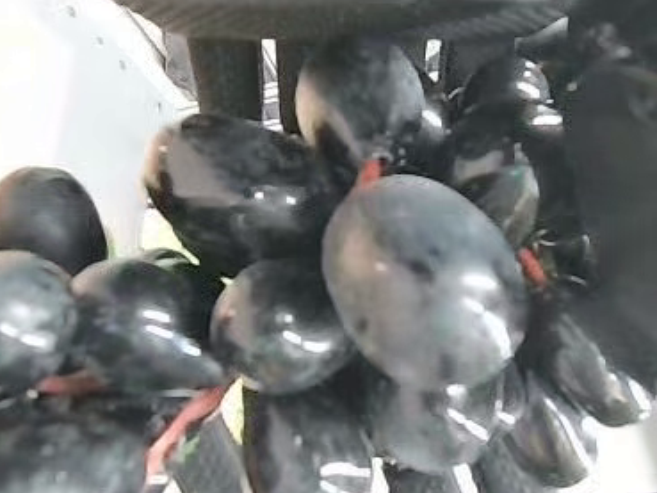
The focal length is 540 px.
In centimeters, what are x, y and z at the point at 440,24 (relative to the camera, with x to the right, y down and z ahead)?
(1.3, -2.7, 6.3)

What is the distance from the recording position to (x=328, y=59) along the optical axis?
0.238 ft

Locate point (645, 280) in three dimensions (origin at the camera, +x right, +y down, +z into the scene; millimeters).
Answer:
(38, 4, 65)

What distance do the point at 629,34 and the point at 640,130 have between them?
0.01 metres

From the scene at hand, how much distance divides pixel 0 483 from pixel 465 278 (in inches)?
2.00

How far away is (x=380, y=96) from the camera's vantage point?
7.1cm

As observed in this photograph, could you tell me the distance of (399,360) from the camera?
60 millimetres

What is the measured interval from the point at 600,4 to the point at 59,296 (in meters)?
0.07

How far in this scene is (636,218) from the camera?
6.2 centimetres

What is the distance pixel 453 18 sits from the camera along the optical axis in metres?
0.06

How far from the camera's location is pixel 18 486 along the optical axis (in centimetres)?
5.7

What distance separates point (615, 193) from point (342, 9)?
3.8 centimetres

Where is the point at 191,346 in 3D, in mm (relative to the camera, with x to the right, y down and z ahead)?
(-17, 12, 69)

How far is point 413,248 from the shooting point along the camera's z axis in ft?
0.19

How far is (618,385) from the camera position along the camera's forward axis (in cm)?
7.1

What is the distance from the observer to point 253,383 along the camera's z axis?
0.220ft
